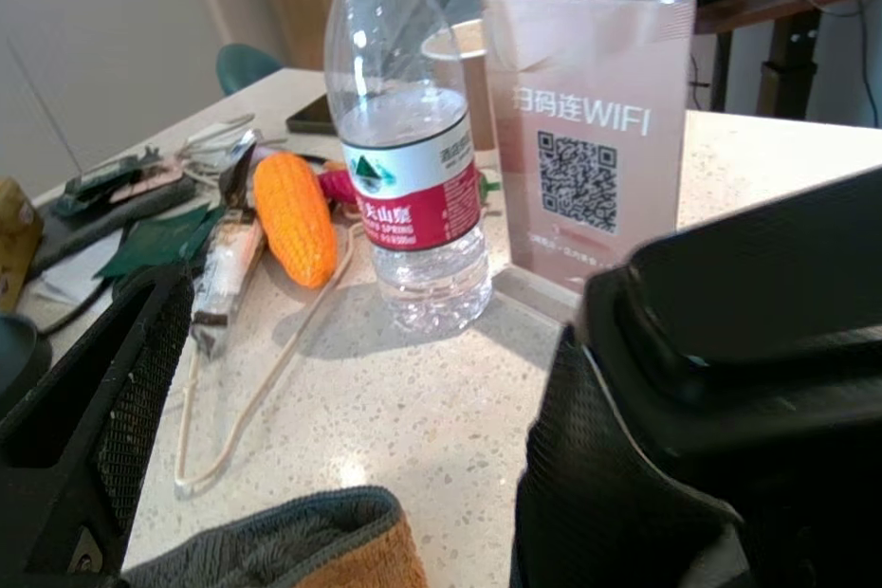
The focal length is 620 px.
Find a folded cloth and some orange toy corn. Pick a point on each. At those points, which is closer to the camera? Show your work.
Folded cloth: at (305, 578), depth ≈ 20.8 cm
Orange toy corn: at (296, 216), depth ≈ 40.8 cm
Comparison: 20.8 < 40.8
Closer: folded cloth
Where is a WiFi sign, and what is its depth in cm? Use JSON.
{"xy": [586, 133], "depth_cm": 26.9}
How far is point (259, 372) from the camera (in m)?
0.358
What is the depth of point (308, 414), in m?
0.322
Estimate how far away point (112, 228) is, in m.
0.543
